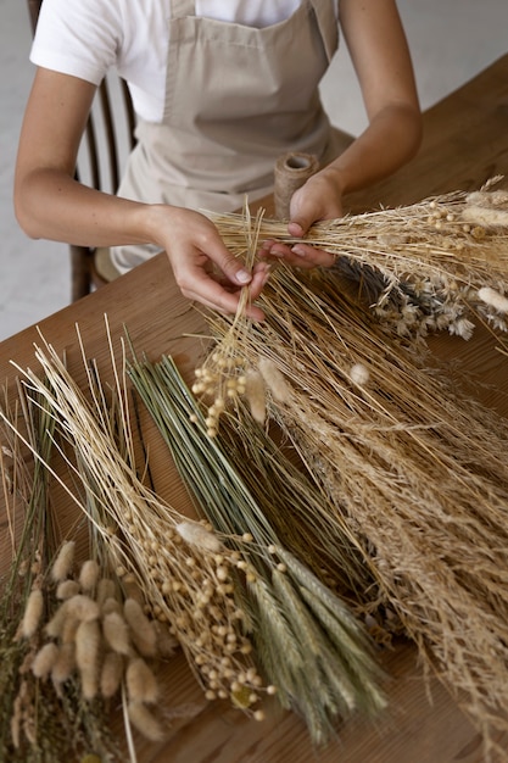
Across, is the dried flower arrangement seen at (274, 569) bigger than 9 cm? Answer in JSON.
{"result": true}
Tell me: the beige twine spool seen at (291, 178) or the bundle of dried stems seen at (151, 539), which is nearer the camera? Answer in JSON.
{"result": "bundle of dried stems"}
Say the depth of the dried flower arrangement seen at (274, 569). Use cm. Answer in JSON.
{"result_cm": 140}
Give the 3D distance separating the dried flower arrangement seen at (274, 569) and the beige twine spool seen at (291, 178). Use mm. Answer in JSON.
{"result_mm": 565}
